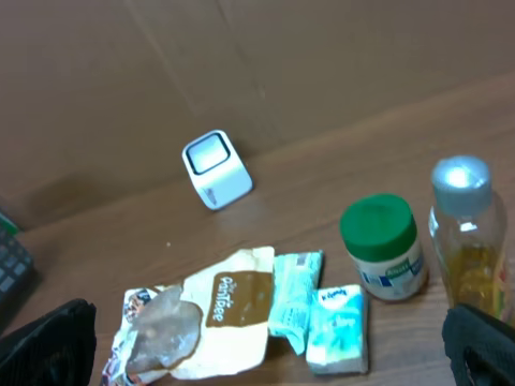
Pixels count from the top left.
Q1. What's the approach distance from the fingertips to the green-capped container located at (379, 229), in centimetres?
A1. ~18.7 centimetres

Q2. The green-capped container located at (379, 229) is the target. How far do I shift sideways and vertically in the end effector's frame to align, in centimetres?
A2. right by 8.5 centimetres; down by 8.3 centimetres

